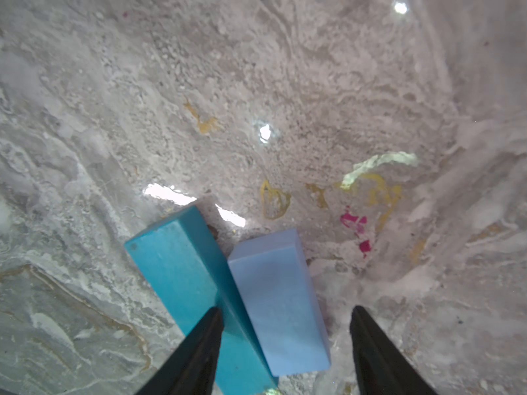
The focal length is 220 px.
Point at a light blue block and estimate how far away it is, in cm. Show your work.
Pixel: (267, 261)
Edges: (259, 237), (300, 373)
Apparent size = √((300 - 259)² + (373 - 237)²) = 142 px
Actual size ≈ 6.2 cm
Distance from the camera = focal length · actual size / apparent size = 220 · 6.2 / 142 = 9.6 cm
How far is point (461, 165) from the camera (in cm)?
8.5
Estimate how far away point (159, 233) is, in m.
0.088
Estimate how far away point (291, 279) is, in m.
0.090
